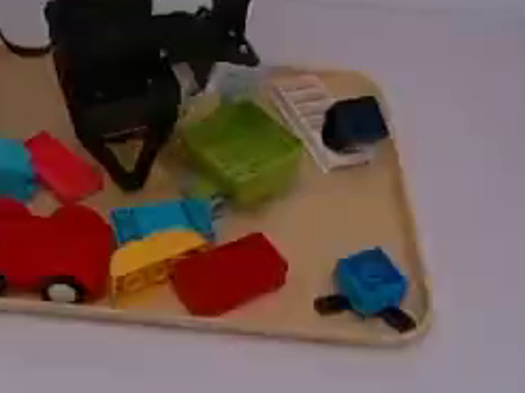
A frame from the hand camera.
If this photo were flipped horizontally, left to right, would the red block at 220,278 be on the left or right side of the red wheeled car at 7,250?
left
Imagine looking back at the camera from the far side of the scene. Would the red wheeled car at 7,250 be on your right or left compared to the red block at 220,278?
right
